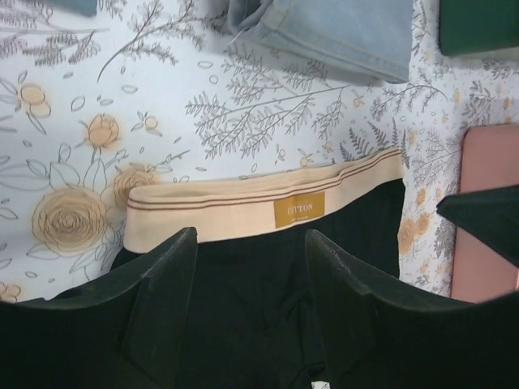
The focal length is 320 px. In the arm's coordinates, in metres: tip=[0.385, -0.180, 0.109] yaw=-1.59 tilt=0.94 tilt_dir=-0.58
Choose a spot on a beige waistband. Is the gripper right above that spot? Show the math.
Beige waistband: at (225, 210)
Going straight down, the gripper lands at: (182, 212)
Error right in the image ≈ 0.034 m
Error up in the image ≈ -0.002 m
Image right, in the arm's axes = (cos(yaw), sin(yaw)) = (cos(-1.59), sin(-1.59)) = (-0.019, -1.000)
Image up, in the arm's axes = (-sin(yaw), cos(yaw)) = (1.000, -0.019)
Move = error right × image right + error up × image up = 0.034 × (-0.019, -1.000) + (-0.002) × (1.000, -0.019) = (-0.003, -0.034) m
Target = tip + move = (0.385, -0.180) + (-0.003, -0.034) = (0.382, -0.214) m
Distance to move = √((-0.003)² + (-0.034)²) = 0.034 m
Lined up (within 0.02 m)? 0.034 ≥ 0.02, so no
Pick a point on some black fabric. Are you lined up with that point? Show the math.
Black fabric: at (253, 338)
Going straight down, the gripper lands at: (182, 212)
Error right in the image ≈ 0.056 m
Error up in the image ≈ -0.107 m
Image right, in the arm's axes = (cos(yaw), sin(yaw)) = (cos(-1.59), sin(-1.59)) = (-0.019, -1.000)
Image up, in the arm's axes = (-sin(yaw), cos(yaw)) = (1.000, -0.019)
Move = error right × image right + error up × image up = 0.056 × (-0.019, -1.000) + (-0.107) × (1.000, -0.019) = (-0.108, -0.054) m
Target = tip + move = (0.385, -0.180) + (-0.108, -0.054) = (0.277, -0.234) m
Distance to move = √((-0.108)² + (-0.054)²) = 0.121 m
Lined up (within 0.02 m)? 0.121 ≥ 0.02, so no
